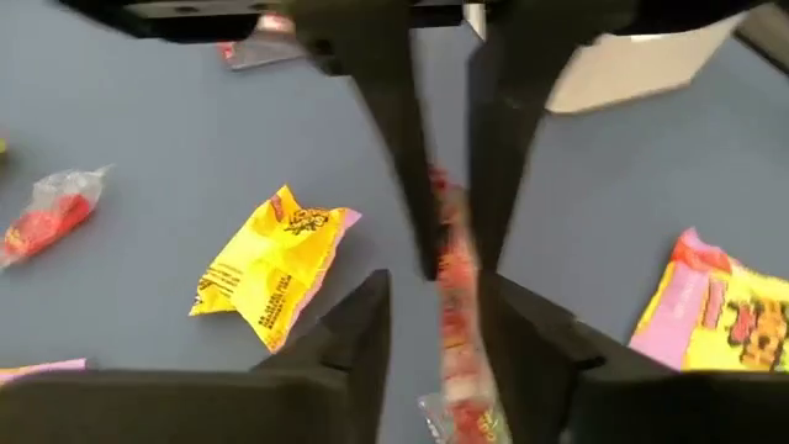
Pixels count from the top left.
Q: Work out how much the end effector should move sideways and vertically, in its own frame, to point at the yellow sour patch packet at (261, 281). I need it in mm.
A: left 69, down 27
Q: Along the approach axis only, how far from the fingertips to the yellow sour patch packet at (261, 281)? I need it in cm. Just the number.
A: 5.8
